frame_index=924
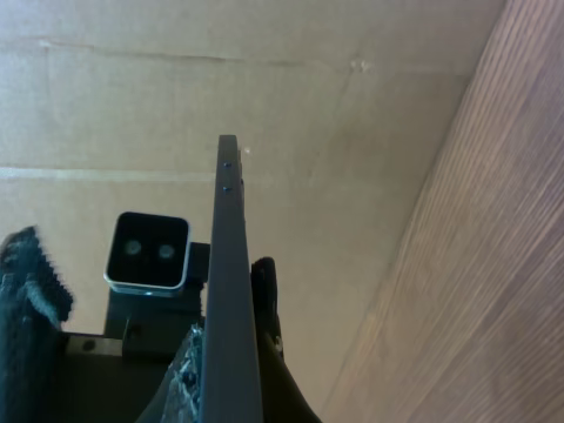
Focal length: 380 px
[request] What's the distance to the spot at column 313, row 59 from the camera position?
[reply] 374mm
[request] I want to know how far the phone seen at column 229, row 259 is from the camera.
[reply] 93mm
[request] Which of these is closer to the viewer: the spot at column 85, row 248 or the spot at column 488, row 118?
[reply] the spot at column 488, row 118
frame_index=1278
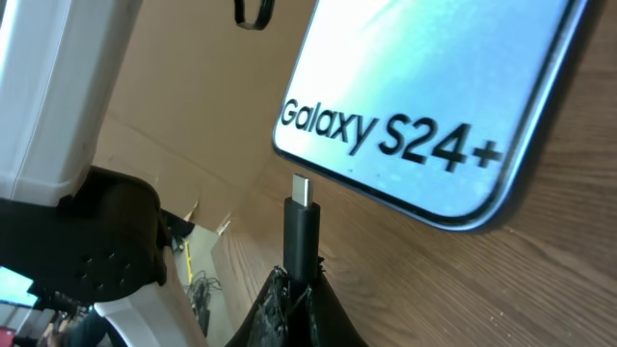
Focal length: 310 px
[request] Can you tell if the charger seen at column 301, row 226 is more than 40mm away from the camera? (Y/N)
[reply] Y
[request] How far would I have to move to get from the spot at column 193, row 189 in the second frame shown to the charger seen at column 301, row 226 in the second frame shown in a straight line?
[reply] 825mm
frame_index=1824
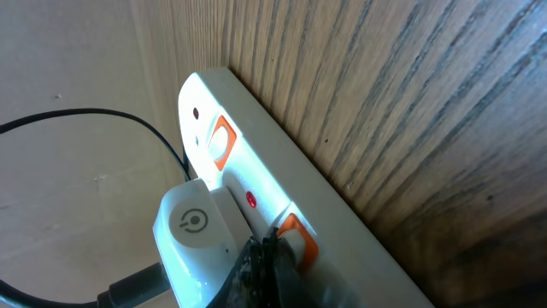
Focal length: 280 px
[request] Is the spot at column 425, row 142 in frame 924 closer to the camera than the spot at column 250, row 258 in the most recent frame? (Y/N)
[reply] N
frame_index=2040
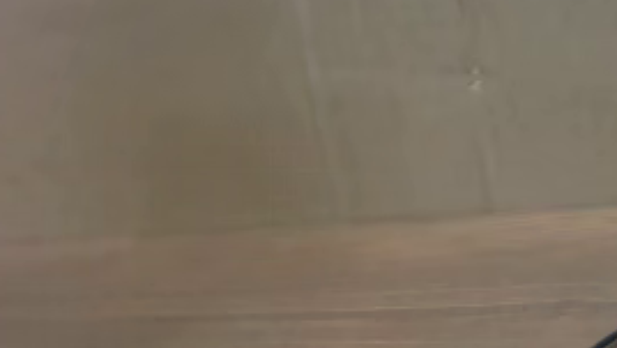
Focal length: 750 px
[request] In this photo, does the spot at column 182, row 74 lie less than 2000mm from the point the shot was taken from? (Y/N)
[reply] Y
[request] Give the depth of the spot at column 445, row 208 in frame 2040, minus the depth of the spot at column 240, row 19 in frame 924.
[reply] 321mm
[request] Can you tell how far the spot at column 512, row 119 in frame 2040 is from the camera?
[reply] 608mm
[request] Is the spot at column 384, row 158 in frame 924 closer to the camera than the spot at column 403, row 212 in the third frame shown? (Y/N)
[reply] N
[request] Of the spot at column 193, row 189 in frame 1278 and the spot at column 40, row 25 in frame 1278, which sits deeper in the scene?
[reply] the spot at column 193, row 189 in frame 1278
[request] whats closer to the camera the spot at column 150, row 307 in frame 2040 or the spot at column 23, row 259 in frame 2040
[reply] the spot at column 150, row 307 in frame 2040
